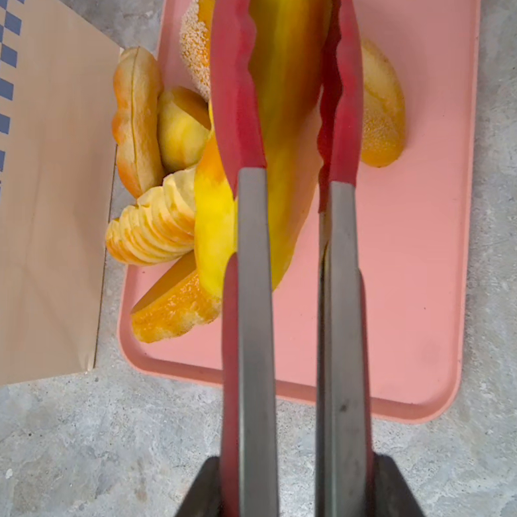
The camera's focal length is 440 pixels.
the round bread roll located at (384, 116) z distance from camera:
300 millimetres
